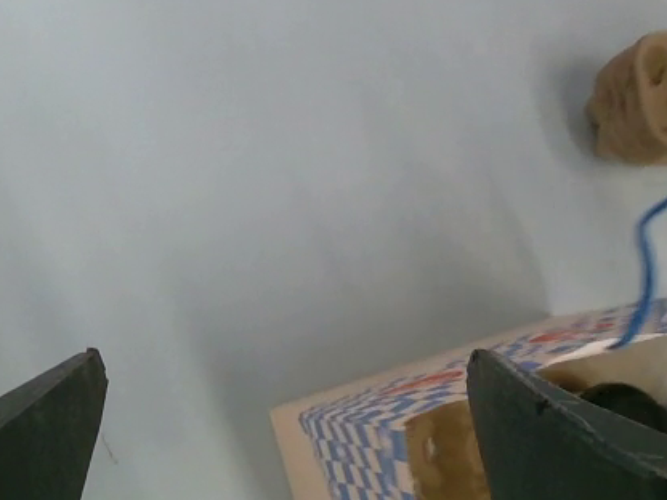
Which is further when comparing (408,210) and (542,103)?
(542,103)

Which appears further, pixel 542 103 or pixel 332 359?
pixel 542 103

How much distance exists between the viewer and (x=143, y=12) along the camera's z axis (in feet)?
1.74

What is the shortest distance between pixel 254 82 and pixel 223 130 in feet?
0.17

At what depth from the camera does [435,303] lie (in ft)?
1.80

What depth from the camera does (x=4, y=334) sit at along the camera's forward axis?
0.45 metres

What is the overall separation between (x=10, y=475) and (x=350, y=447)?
0.22 m

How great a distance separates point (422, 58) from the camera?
1.964ft

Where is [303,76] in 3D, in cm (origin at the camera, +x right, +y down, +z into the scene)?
(-2.8, -15.4, 56.0)

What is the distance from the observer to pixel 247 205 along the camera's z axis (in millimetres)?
520

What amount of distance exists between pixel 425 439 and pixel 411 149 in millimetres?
253

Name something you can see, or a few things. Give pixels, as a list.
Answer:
- takeout coffee [622,406]

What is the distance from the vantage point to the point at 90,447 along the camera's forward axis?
13.6 centimetres

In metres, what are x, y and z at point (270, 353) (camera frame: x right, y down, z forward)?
(-0.052, 0.081, 0.498)

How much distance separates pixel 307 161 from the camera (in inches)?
21.39

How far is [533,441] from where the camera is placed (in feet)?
0.36

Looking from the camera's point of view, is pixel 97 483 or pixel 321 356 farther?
pixel 321 356

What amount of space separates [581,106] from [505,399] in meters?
0.58
